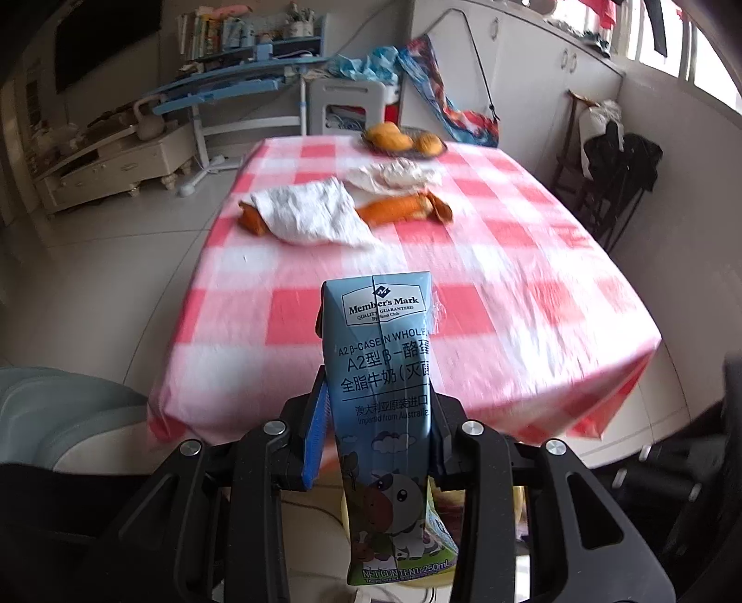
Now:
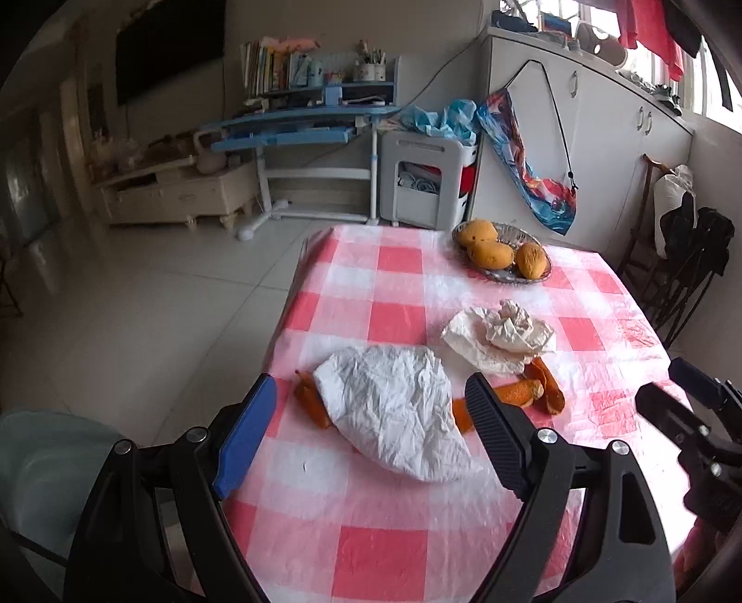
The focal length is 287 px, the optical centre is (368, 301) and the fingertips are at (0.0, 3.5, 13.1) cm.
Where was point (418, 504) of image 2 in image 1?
[333, 270]
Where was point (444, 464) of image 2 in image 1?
[346, 228]
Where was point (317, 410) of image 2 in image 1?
[254, 219]
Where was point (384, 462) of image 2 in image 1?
[302, 234]
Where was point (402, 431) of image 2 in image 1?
[314, 213]
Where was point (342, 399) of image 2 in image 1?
[271, 206]
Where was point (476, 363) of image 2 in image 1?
[372, 189]
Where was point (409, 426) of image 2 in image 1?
[318, 211]
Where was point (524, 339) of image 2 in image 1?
[411, 174]
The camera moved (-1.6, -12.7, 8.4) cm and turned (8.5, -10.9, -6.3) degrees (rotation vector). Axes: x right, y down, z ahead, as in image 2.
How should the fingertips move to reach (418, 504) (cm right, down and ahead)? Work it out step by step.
Match in image 1: (333, 270)
Lens distortion: too large to triangulate
Depth by eye ≈ 15.4 cm
Right of the camera ≈ 3.3 cm
Down from the camera ≈ 13.6 cm
From the fingertips = (right, down, depth) - fingertips = (3.3, 13.6, 15.4) - (0.0, 3.5, 13.1) = (3.3, 10.1, 2.3) cm
If I closed now, would that point be between the fingertips? no
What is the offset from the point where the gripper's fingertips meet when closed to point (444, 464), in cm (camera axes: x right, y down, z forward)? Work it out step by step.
Match in image 1: (346, 228)
Lens distortion: too large to triangulate
Depth by eye ≈ 15.6 cm
Right of the camera ≈ 4.8 cm
Down from the camera ≈ 10.3 cm
From the fingertips = (right, down, depth) - fingertips = (4.8, 10.3, 15.6) - (0.0, 3.5, 13.1) = (4.8, 6.8, 2.5) cm
If I closed now, would that point be between the fingertips? no
